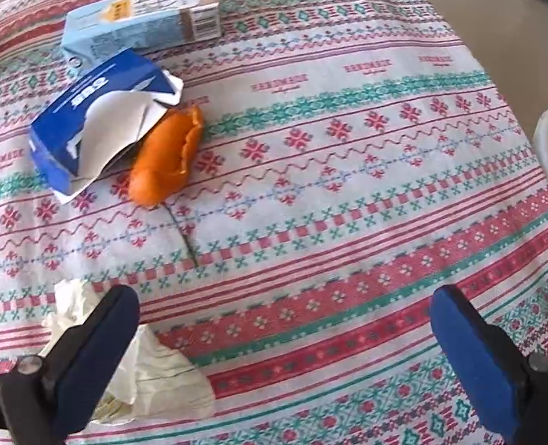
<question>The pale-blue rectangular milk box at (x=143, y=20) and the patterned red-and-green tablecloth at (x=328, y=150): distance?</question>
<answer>roughly 6in</answer>
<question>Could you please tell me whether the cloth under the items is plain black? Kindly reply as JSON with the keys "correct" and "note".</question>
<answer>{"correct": false, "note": "The cloth is not plain black; it is white with red, green and blue patterned bands."}</answer>
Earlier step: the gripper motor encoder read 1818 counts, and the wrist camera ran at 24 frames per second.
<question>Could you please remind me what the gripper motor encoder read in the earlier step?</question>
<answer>It read 1818 counts.</answer>
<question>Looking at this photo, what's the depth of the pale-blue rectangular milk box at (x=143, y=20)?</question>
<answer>Depth: 8in.</answer>
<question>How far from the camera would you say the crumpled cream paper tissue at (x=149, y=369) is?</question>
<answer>About 5in.</answer>
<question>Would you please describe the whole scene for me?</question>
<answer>A patterned cloth covers a surface, with a light-blue box, a torn dark-blue carton, a curled orange object and a crumpled pale piece of paper lying on it. The two dark gripper fingers reach in from the lower left and lower right, and nothing appears to be held between them.</answer>
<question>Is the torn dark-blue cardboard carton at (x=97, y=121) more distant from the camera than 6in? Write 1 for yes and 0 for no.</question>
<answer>1</answer>
